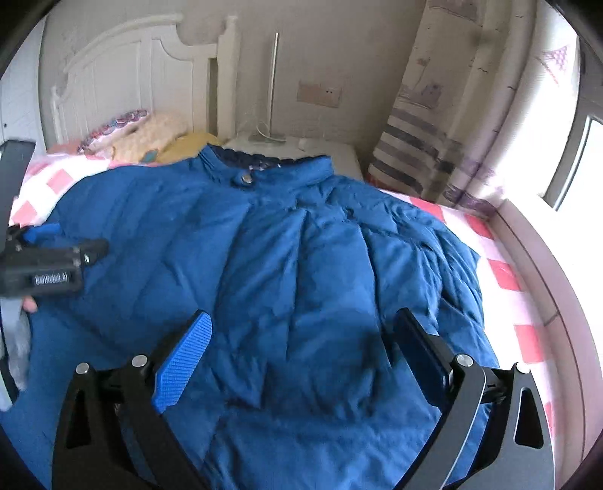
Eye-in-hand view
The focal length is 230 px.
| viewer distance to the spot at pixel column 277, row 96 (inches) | 32.0 |
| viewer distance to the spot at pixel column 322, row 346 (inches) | 4.1 |
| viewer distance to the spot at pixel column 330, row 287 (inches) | 5.0 |
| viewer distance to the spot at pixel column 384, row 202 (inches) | 10.2 |
